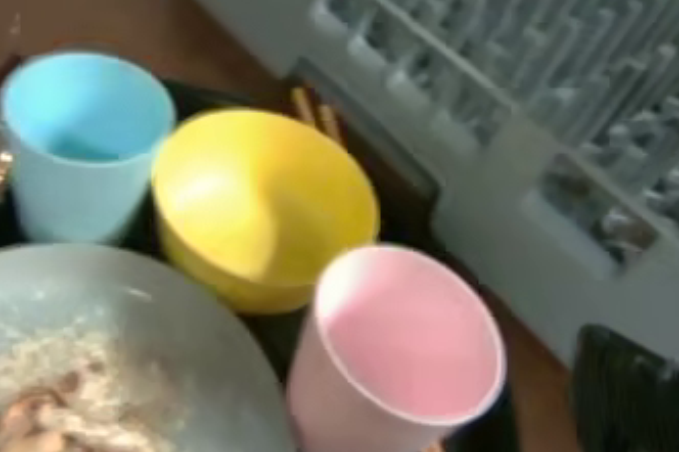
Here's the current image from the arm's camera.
Horizontally in the image, the pink cup seen at (397, 371) is, relative to the blue cup seen at (88, 111), to the right.
Carrying the pink cup seen at (397, 371) to the grey plate seen at (29, 291) means a horizontal move to the left in the frame.
The vertical direction in the picture that takes the pink cup seen at (397, 371) to the blue cup seen at (88, 111) is up.
Toward the pink cup seen at (397, 371), the grey plate seen at (29, 291) must move in the image in this vertical direction: down.
